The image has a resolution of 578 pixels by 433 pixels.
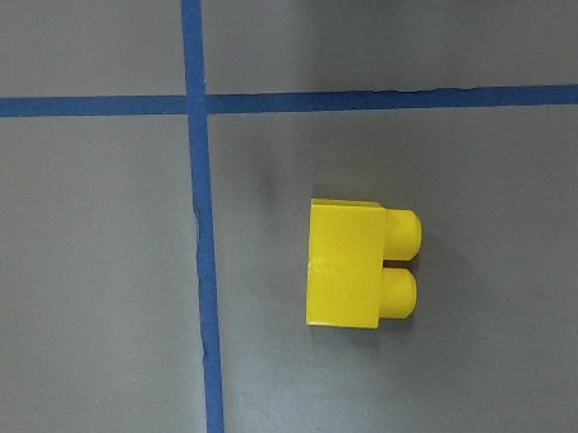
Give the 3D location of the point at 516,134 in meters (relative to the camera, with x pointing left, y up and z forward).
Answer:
(-0.120, 0.044, 0.309)

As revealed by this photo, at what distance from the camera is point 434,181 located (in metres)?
0.315

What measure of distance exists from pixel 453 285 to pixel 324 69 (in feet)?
0.448

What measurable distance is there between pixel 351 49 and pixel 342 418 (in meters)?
0.205

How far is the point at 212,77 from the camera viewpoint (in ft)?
1.028

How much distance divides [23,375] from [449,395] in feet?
0.797

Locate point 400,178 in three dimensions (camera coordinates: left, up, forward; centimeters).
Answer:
(-6.0, 2.0, 31.5)

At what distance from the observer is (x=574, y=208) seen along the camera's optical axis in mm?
313

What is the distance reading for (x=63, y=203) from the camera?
1.069 ft

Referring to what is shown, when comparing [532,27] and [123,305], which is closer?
[532,27]

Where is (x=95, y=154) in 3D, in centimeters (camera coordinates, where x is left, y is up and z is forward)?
(10.2, 3.3, 32.1)

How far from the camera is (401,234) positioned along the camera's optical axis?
295mm

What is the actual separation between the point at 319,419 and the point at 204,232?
127 millimetres

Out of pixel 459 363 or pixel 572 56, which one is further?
pixel 459 363

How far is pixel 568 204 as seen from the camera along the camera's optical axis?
31.3 centimetres

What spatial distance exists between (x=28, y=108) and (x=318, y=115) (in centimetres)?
15.1

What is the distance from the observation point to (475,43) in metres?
0.304

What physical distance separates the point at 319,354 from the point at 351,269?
68 mm

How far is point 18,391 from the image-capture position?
13.49 inches

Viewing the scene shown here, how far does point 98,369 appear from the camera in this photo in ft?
1.112

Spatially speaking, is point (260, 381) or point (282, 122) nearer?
point (282, 122)
